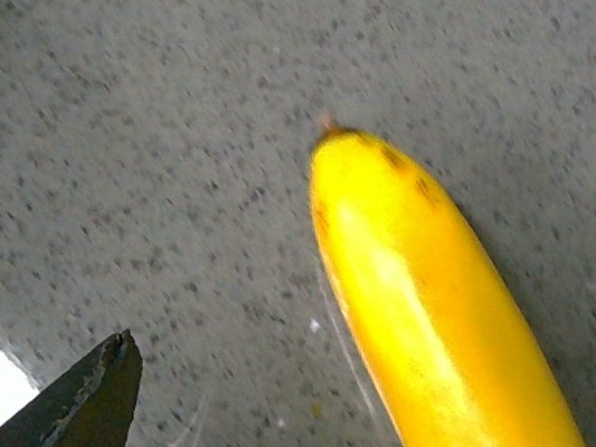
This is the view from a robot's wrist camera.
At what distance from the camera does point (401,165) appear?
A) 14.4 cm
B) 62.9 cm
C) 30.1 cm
A)
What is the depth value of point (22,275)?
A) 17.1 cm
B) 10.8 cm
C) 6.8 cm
A)
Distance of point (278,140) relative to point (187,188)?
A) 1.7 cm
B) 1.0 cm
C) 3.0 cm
C)
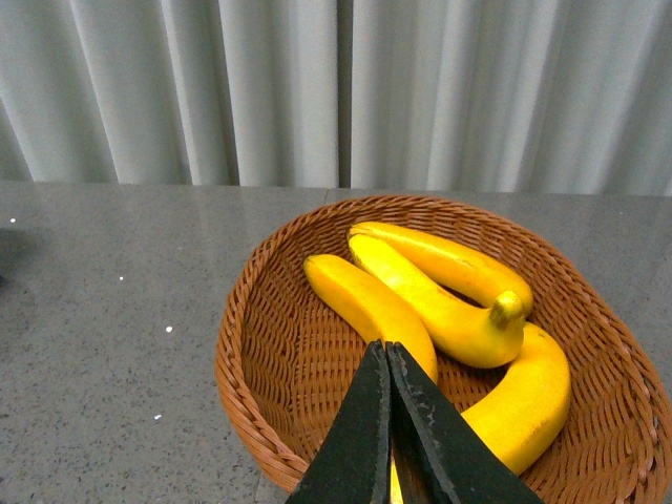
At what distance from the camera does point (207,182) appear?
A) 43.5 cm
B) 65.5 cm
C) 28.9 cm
B)
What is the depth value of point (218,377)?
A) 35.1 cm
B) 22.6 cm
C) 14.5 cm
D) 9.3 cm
B)
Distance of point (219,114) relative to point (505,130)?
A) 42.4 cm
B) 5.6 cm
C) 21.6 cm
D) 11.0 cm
A)
